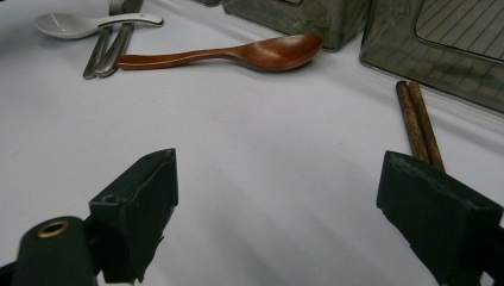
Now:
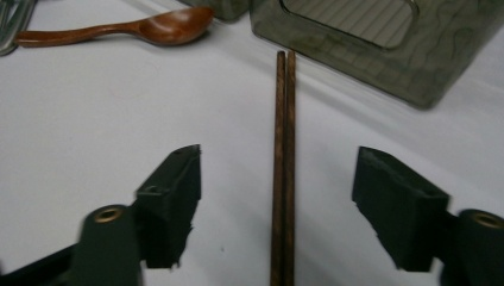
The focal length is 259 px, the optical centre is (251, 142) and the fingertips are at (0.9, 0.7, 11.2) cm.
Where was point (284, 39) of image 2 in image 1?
[402, 69]
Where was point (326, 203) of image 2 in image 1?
out of view
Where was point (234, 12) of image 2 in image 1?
[339, 41]
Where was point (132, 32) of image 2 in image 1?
[232, 58]
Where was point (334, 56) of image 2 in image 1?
[470, 87]
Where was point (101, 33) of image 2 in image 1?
[199, 58]
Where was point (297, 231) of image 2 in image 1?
out of view
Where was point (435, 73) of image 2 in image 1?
out of view
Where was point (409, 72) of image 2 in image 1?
out of view
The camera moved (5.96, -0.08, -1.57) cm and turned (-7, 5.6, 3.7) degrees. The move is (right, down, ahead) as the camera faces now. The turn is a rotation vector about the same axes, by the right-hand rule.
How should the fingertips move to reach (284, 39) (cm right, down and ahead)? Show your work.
Match in image 1: (402, 69)
Lens distortion: small
With the camera's turn undone = (402, 69) rotated by (7, -5.6, -3.7) degrees = (370, 29)
Disparity in x = 370 - 284 = 86 px
Pixels from centre = 370 - 251 = 119 px
Depth = (focal length × move right - pixels from centre × move ahead) / disparity = (259 × 5.96 - 119 × (-1.57)) / 86 = (1543.64 - (-186.83)) / 86 = 1730.47 / 86 = 20.1 cm
Right of the camera = (x - centre x) × depth / focal length = (284 - 251) × 20.1 / 259 = 2.6 cm
Down from the camera = (y - centre y) × depth / focal length = (39 - 142) × 20.1 / 259 = -8.0 cm
From the fingertips = (right, down, depth) - fingertips = (2.6, -8.0, 20.1) - (0.9, 0.7, 11.2) = (1.7, -8.7, 8.9) cm
If I closed now, would that point be between the fingertips? no
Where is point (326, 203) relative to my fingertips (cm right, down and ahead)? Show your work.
Match in image 1: out of view, so can't triangulate
Estimated depth ≈ 13.4 cm
Right of the camera = (x - centre x) × depth / focal length = (326 - 251) × 13.4 / 259 = 3.9 cm
Down from the camera = (y - centre y) × depth / focal length = (203 - 142) × 13.4 / 259 = 3.2 cm
From the fingertips = (right, down, depth) - fingertips = (3.9, 3.2, 13.4) - (0.9, 0.7, 11.2) = (3.0, 2.5, 2.2) cm
If I closed now, would that point be between the fingertips? no
